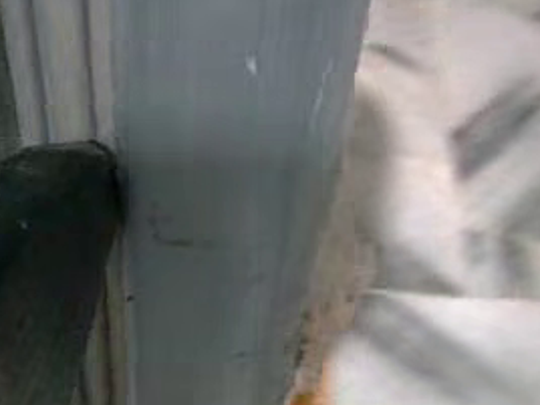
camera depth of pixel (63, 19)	105 mm.
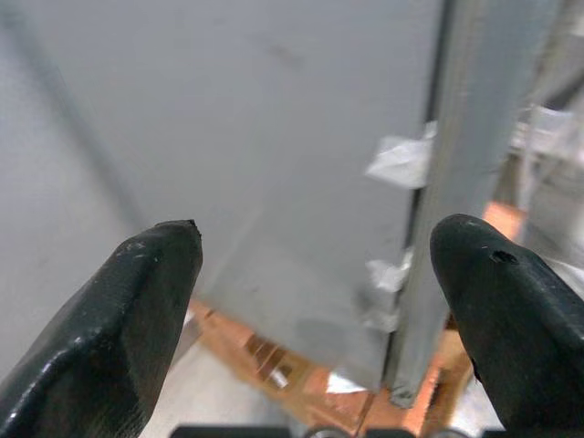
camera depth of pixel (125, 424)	67 mm.
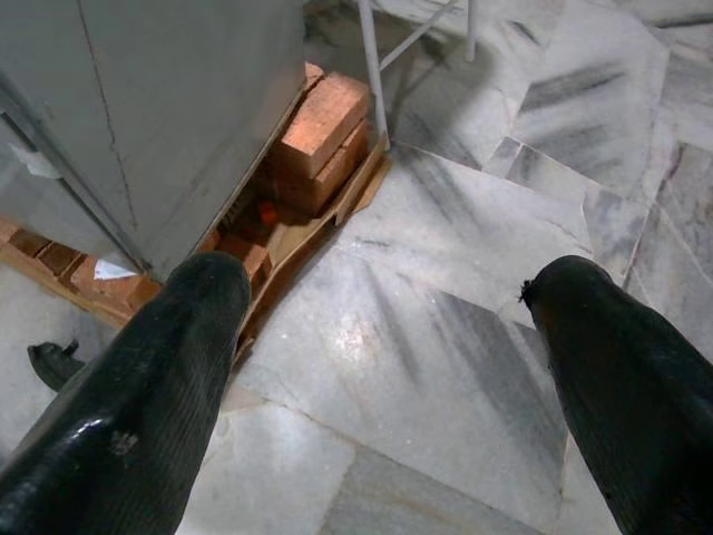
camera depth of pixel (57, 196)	459 mm.
